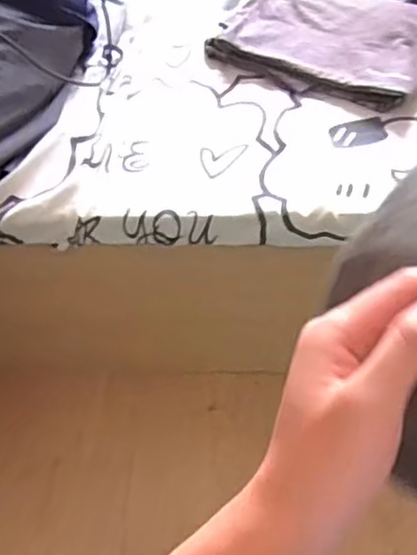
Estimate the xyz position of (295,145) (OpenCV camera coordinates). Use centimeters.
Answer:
(10.0, -15.0, 75.2)

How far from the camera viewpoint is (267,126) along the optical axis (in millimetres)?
778

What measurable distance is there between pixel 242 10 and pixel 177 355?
1.616 feet

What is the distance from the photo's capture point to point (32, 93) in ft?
2.592

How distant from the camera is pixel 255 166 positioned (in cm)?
74.2

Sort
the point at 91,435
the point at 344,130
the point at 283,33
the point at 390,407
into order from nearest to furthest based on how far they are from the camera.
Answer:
1. the point at 390,407
2. the point at 344,130
3. the point at 283,33
4. the point at 91,435

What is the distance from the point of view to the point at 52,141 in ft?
2.550

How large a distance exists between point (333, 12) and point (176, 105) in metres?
0.260

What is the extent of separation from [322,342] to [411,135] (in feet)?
1.766

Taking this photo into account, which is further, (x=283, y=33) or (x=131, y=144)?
(x=283, y=33)

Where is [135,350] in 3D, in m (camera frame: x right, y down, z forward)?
(-0.104, 0.103, 0.975)

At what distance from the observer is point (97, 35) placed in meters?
0.897

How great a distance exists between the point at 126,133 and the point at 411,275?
0.560 m

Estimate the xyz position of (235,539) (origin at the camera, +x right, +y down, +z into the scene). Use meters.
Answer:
(0.011, 0.101, 0.271)

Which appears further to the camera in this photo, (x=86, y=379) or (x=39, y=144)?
(x=86, y=379)

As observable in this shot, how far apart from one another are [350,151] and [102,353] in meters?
0.460

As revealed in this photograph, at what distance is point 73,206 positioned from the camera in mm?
725

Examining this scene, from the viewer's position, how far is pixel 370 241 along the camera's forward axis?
1.232 ft

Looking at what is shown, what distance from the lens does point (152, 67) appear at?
857 millimetres

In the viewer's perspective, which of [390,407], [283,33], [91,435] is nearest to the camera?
[390,407]

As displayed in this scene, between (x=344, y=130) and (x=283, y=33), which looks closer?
(x=344, y=130)

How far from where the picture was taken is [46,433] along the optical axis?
37.15 inches

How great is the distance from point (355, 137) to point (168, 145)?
0.715 feet
